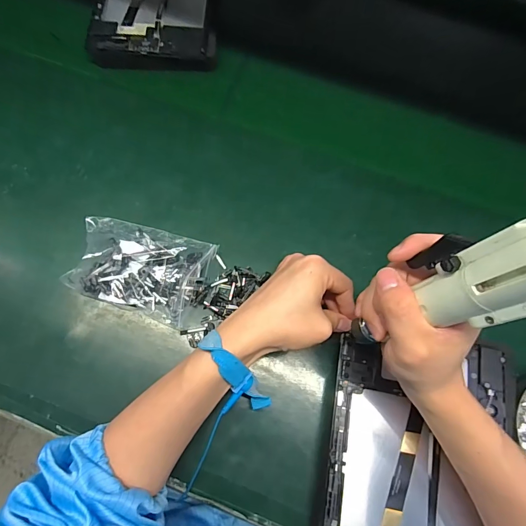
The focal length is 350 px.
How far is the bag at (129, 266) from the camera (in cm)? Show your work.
Opposite edges: (85, 227), (207, 272)
Actual size ≈ 13.6 cm
Size in the image = sqrt((207 - 85)^2 + (272 - 227)^2) = 130 px
Distance from the camera = focal length * actual size / size in the image = 350 * 13.6 / 130 = 36.6 cm
